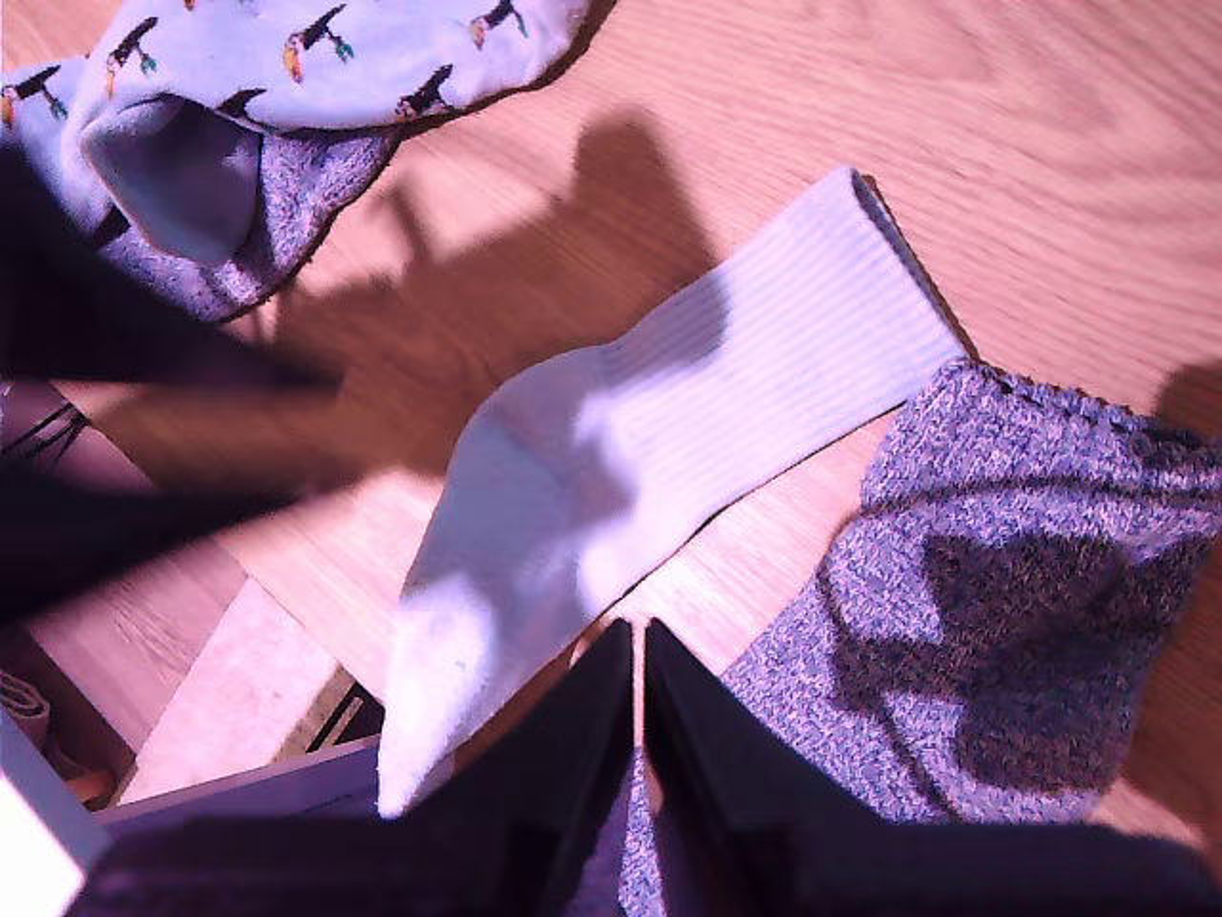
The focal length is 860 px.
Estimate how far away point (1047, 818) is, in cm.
22.7
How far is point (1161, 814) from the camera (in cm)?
23.3
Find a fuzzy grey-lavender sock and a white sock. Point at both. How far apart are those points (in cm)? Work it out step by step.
Fuzzy grey-lavender sock: at (957, 667), depth ≈ 24.0 cm
White sock: at (600, 457), depth ≈ 28.1 cm
Difference in the image plane ≈ 11.6 cm
Depth difference = 28.1 - 24.0 = 4.1 cm
Total distance = √(difference in the image plane² + depth difference²) = √(11.6² + 4.1²) = 12.3 cm
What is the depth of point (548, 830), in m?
0.070
